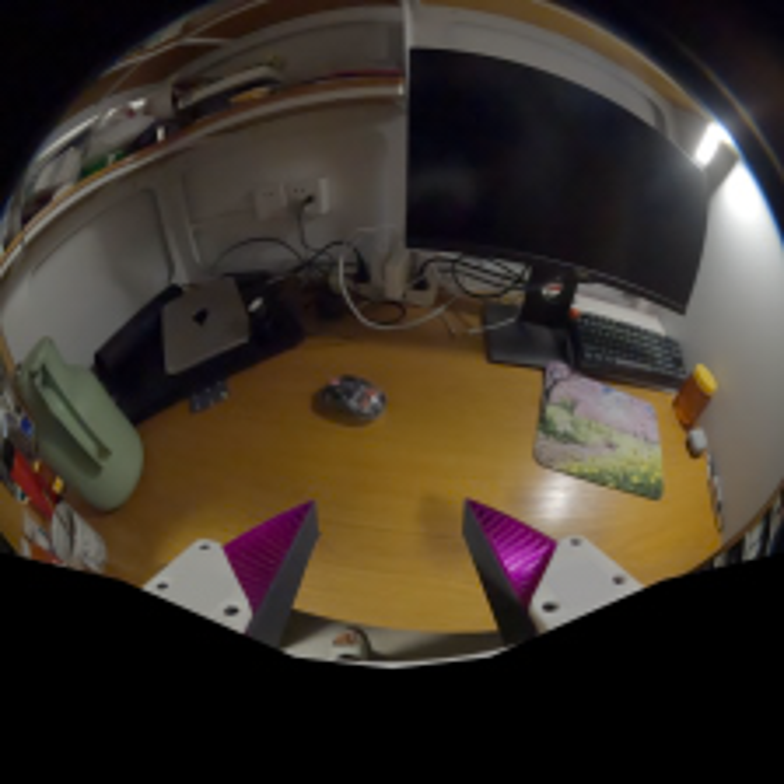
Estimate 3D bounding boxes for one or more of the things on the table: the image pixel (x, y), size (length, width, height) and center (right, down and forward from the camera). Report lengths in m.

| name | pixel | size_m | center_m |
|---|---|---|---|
| computer mouse | [351, 397] | [0.106, 0.058, 0.033] | [-0.060, 0.007, 0.434] |

